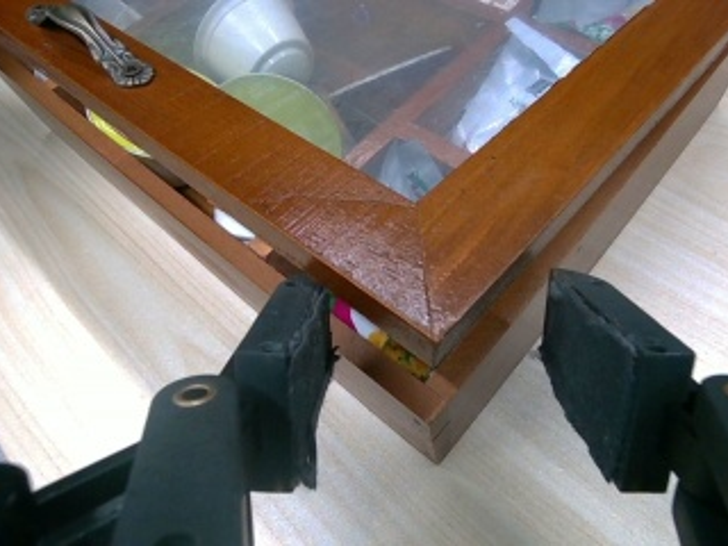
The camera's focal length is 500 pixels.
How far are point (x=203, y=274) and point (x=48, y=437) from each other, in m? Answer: A straight line from point (x=203, y=274) to point (x=48, y=437) would be 0.076 m long.
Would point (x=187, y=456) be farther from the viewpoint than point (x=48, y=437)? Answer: no
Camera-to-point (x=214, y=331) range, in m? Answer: In camera coordinates, point (x=214, y=331) has a depth of 0.186 m.
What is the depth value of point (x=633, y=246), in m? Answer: The depth of point (x=633, y=246) is 0.174 m.
